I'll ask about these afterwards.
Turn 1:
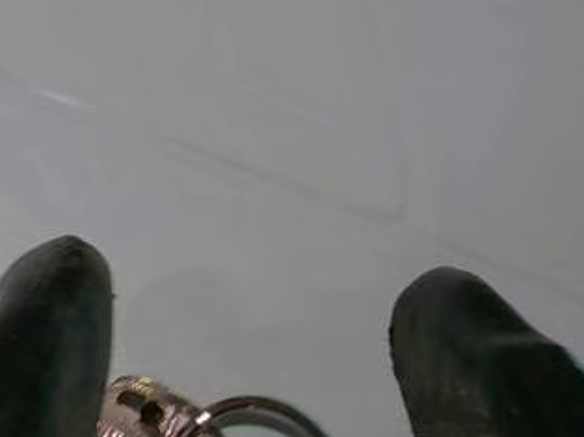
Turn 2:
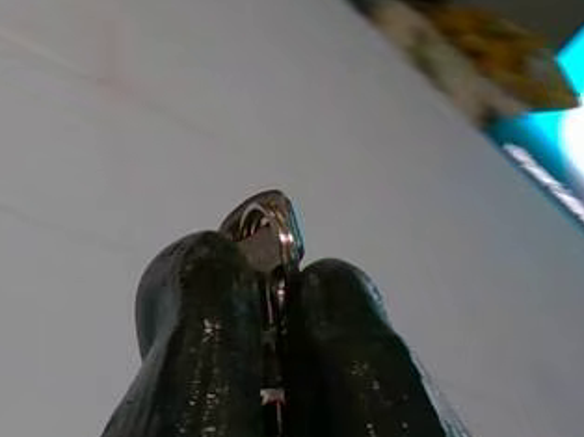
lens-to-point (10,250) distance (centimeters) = 25
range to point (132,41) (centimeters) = 41
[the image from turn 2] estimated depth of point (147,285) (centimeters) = 10
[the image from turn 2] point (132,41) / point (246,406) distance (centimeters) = 37
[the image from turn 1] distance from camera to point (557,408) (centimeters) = 7
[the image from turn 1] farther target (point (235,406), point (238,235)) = point (238,235)
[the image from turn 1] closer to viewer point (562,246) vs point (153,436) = point (153,436)
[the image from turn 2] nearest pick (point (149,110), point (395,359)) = point (395,359)
